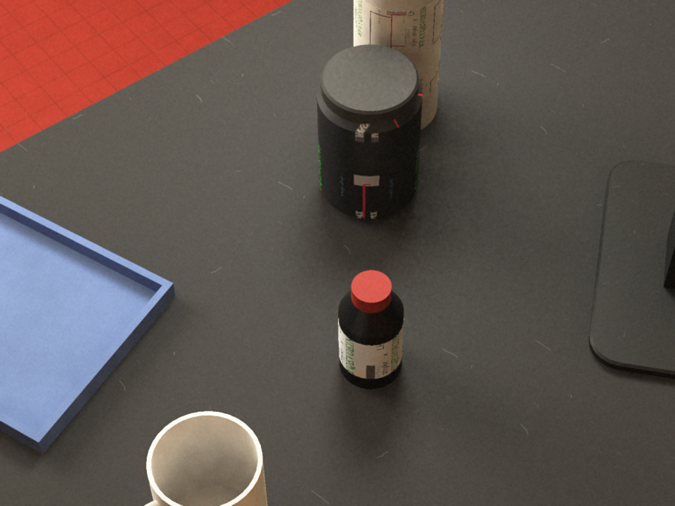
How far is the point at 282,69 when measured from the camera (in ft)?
4.464

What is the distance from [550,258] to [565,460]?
7.65 inches

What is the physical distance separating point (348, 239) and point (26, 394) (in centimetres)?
29.7

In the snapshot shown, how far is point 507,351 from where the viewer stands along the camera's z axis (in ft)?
3.809

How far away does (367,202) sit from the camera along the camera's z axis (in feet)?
4.011

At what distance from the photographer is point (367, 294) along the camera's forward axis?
42.18 inches

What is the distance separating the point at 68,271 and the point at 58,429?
155mm

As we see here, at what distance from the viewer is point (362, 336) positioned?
3.561ft

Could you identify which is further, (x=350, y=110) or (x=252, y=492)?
(x=350, y=110)

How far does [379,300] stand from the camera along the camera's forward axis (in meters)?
1.068

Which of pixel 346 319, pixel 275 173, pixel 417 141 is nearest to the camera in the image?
pixel 346 319

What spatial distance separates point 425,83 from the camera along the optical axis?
126.6 centimetres

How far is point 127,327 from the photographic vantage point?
115.8 centimetres

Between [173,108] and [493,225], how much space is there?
12.50 inches

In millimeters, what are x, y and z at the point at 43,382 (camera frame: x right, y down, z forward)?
(-231, 102, 1144)

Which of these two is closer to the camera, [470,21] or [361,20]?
[361,20]

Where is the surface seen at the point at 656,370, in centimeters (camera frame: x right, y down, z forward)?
(25.0, 9.2, 113.8)

